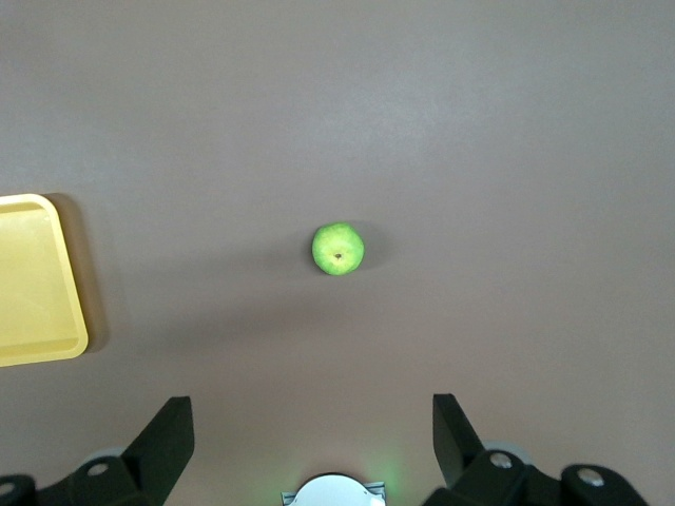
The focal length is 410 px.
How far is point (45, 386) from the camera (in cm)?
69.0
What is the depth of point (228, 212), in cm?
63.5
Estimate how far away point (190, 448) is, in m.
0.147
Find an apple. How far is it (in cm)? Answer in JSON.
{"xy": [338, 249], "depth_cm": 58.0}
